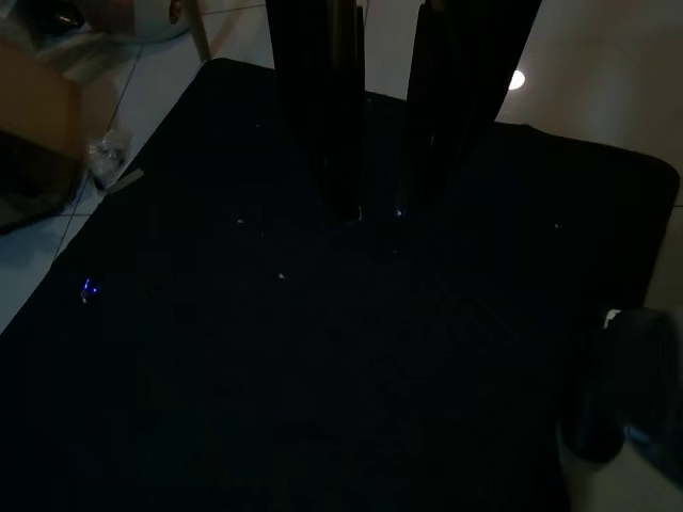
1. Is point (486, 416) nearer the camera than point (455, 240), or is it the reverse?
point (486, 416)
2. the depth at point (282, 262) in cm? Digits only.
71.2
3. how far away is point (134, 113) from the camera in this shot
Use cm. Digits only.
99.1
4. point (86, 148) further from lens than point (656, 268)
Yes.
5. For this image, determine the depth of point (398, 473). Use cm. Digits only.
54.1
